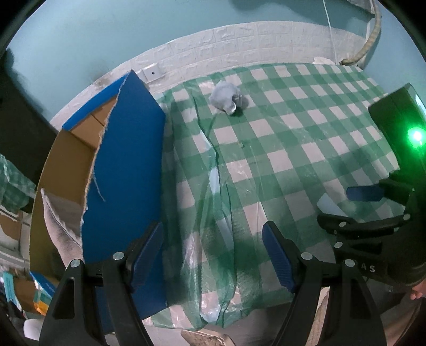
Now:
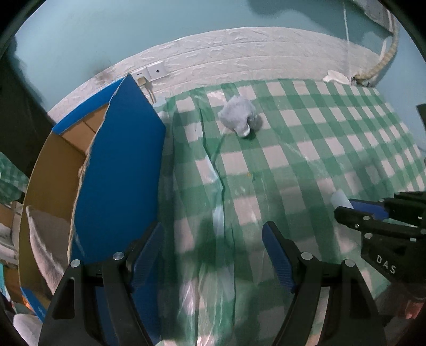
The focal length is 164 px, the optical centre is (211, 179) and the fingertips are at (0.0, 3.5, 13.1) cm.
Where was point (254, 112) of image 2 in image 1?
[239, 93]
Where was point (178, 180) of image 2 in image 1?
[178, 152]
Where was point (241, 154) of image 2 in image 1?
[231, 128]
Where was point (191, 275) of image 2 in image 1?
[193, 229]
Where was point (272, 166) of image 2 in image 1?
[259, 135]
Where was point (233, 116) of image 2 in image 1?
[220, 97]
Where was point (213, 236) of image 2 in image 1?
[210, 193]
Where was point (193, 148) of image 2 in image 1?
[189, 126]
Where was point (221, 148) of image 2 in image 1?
[213, 125]
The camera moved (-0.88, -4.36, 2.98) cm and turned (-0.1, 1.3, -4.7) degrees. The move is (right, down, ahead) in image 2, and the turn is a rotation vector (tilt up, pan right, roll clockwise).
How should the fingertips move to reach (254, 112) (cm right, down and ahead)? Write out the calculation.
In image 1: (239, 93)
Lens distortion: too large to triangulate
Depth ~ 20.4 cm
Right of the camera ~ 5.8 cm
Down from the camera ~ -9.0 cm
From the fingertips = (right, down, depth) - fingertips = (5.8, -9.0, 20.4) - (0.0, 3.5, 13.1) = (5.8, -12.5, 7.3) cm
Between the fingers? no
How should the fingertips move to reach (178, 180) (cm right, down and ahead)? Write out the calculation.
In image 1: (178, 152)
Lens distortion: small
Without the rotation = (178, 152) rotated by (0.1, -1.3, 4.7) degrees = (176, 149)
Shift in y = 149 - 180 = -31 px
Pixels from centre = 149 - 179 = -30 px
Depth = (focal length * move down - pixels from centre * move ahead) / shift = (164 * (-4.36) - (-30) * 2.98) / (-31) = (-715.04 - (-89.4)) / (-31) = -625.64 / (-31) = 20.2 cm
Right of the camera = (x - centre x) * depth / focal length = (178 - 211) * 20.2 / 164 = -4.1 cm
Down from the camera = (y - centre y) * depth / focal length = (180 - 179) * 20.2 / 164 = 0.1 cm
From the fingertips = (right, down, depth) - fingertips = (-4.1, 0.1, 20.2) - (0.0, 3.5, 13.1) = (-4.1, -3.4, 7.1) cm
Between the fingers? no
